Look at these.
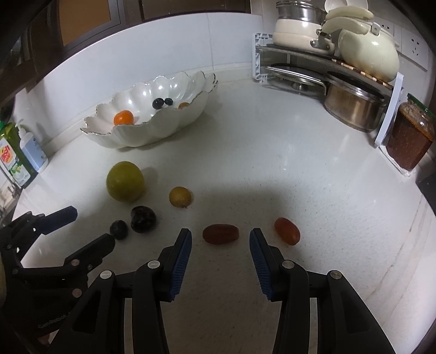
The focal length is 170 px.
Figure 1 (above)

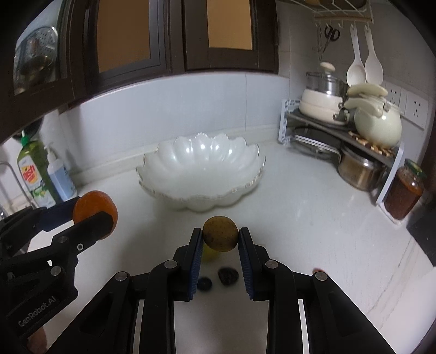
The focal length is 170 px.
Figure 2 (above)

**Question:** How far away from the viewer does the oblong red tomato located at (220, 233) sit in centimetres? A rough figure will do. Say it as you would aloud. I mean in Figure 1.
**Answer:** Fourteen centimetres

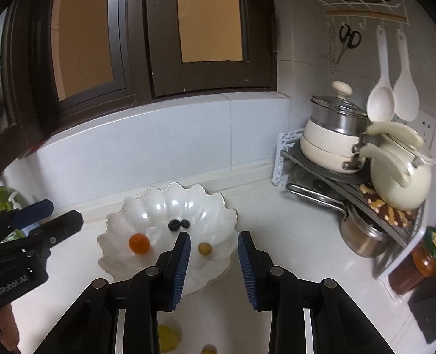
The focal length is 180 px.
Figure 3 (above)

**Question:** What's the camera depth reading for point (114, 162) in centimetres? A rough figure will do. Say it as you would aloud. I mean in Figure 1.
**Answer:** Twenty-four centimetres

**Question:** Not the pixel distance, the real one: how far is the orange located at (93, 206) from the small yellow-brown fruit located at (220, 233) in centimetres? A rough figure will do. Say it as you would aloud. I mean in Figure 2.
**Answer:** Ten centimetres

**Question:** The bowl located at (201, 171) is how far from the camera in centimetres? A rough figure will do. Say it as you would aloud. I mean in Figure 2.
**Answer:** Forty-two centimetres

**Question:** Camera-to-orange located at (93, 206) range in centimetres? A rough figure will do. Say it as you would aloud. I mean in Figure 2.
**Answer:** Ten centimetres

